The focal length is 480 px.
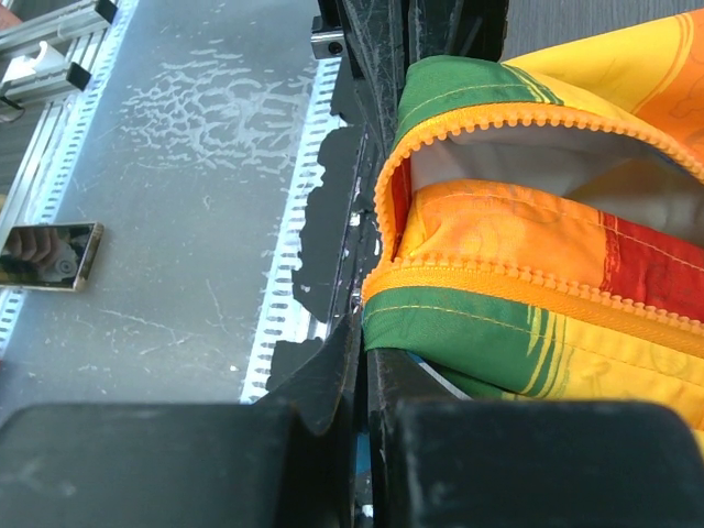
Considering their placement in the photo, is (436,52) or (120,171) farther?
(120,171)

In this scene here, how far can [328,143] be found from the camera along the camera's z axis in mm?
429

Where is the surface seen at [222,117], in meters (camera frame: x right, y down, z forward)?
(-0.136, -0.155, 0.508)

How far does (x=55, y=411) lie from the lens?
0.114 feet

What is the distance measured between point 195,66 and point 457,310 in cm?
55.2

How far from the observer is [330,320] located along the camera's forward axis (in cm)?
36.7

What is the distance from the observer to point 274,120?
1.547ft

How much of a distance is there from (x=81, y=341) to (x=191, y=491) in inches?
20.72

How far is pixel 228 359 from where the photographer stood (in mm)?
397

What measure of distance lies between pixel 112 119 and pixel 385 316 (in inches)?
23.83

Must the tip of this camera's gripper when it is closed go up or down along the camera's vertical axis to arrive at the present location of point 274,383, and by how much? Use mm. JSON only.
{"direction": "down", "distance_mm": 72}

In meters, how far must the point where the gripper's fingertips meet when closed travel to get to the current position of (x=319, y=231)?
0.26

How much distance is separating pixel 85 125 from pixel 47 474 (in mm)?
704

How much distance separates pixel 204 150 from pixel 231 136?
0.115 feet

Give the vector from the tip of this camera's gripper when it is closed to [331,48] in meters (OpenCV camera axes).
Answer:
(-0.012, -0.113, 0.057)

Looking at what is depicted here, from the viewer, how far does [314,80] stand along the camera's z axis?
0.47 meters

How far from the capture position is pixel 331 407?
0.250ft

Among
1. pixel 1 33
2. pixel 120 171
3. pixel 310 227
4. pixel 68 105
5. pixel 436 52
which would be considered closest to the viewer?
pixel 436 52

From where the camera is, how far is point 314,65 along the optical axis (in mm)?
472

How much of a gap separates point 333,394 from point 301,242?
1.065 ft

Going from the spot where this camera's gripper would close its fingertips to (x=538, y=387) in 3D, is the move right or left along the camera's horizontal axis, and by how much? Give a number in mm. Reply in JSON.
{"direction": "right", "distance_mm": 42}

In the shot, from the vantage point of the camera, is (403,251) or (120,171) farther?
(120,171)

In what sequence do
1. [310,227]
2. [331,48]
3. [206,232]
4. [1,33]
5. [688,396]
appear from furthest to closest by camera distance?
[1,33], [206,232], [310,227], [331,48], [688,396]

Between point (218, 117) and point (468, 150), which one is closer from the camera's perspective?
point (468, 150)

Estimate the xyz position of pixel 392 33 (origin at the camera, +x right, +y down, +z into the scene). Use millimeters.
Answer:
(12, -70, 143)

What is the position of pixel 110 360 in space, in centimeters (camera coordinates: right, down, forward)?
(-22.8, 9.1, 45.7)

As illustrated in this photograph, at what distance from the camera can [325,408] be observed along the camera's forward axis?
2.98 inches
